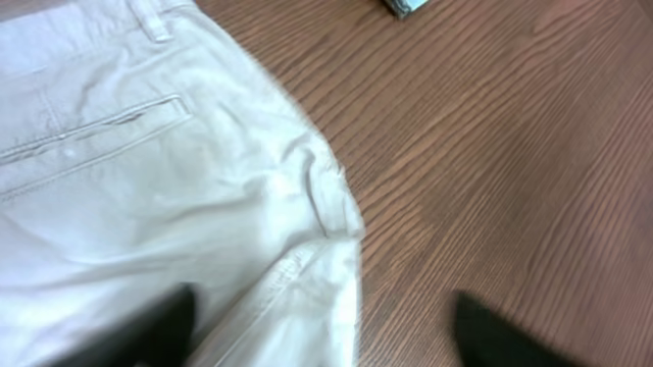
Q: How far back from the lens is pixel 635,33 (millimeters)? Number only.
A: 479
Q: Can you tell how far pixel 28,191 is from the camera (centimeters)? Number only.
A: 19.2
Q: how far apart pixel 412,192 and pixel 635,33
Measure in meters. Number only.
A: 0.477
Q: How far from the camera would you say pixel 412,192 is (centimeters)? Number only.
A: 28.8
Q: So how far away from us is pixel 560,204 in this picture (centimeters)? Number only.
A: 35.2
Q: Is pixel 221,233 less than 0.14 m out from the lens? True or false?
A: False
